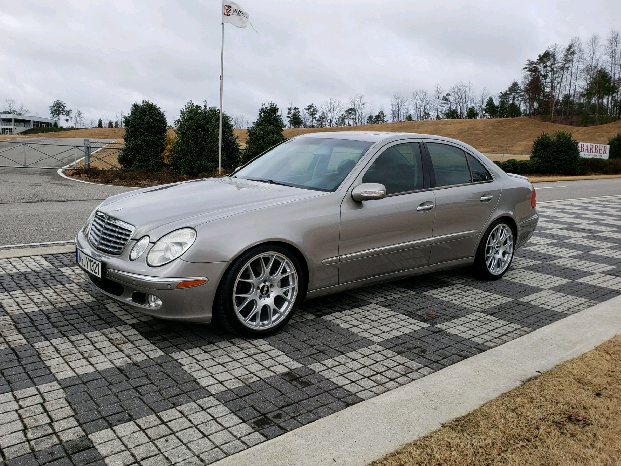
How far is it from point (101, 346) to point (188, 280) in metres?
0.86

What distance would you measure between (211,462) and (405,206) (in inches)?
126

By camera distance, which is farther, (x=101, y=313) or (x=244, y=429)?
(x=101, y=313)

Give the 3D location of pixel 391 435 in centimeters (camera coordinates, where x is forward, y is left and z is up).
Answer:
(293, -43, -108)

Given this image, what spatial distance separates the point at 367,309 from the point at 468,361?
1.39 m

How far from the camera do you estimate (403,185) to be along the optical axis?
5332mm

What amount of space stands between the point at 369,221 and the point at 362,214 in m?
0.10

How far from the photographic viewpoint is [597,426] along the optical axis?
3.02 m

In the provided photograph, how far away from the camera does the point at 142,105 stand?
21185 mm

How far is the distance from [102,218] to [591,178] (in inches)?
1254

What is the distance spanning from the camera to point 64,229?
8.76 m

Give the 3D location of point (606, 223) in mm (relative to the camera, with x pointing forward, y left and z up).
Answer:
(11527, -6256, 199)

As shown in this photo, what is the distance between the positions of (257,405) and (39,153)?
105ft

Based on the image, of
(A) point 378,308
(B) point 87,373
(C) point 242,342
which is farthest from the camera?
(A) point 378,308

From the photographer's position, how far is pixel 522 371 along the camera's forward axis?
377cm

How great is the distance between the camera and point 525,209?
21.7 feet

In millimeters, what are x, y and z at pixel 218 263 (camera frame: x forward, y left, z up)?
(4016, 670, -226)

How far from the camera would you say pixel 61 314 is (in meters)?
4.71

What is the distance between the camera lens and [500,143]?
79530mm

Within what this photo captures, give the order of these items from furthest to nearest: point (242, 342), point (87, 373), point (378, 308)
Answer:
point (378, 308), point (242, 342), point (87, 373)

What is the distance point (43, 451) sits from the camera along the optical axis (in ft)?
9.02

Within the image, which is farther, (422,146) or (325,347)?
(422,146)

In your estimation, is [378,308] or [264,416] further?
[378,308]
